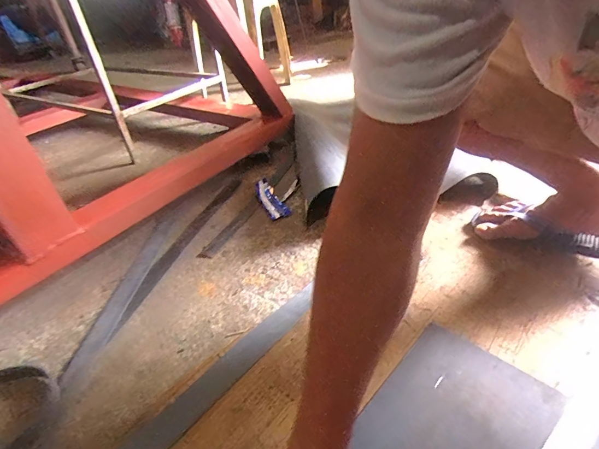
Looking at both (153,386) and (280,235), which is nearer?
(153,386)

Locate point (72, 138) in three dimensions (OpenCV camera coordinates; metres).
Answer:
(-0.904, -0.343, 1.409)

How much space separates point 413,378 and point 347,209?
0.278m

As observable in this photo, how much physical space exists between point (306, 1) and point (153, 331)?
252.8 centimetres

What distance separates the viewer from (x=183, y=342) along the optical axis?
1.920 ft

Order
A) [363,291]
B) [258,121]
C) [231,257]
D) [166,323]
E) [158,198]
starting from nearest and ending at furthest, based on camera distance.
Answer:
[363,291]
[166,323]
[231,257]
[158,198]
[258,121]

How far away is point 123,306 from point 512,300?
0.685 m

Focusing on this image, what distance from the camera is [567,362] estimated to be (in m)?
0.480

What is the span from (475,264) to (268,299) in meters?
0.382

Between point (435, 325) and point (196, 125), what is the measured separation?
123.8cm

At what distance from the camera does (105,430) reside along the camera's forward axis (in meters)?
0.474

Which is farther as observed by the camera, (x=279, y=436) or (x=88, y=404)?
(x=88, y=404)

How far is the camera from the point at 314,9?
2.522 m

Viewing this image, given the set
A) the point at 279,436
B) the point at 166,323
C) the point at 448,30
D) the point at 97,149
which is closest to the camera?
the point at 448,30

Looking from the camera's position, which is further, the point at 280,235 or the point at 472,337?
the point at 280,235

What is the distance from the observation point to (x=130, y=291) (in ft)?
2.258

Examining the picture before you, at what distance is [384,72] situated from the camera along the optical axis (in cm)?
23.5

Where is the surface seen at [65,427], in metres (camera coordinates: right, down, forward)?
(-0.321, 0.279, 0.485)

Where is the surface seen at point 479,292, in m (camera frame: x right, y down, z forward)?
(0.302, 0.114, 0.593)

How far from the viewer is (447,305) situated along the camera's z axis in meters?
0.573

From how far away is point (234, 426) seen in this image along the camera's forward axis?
17.46 inches

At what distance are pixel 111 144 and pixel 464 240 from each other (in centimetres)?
127.6

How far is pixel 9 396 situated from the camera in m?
0.529
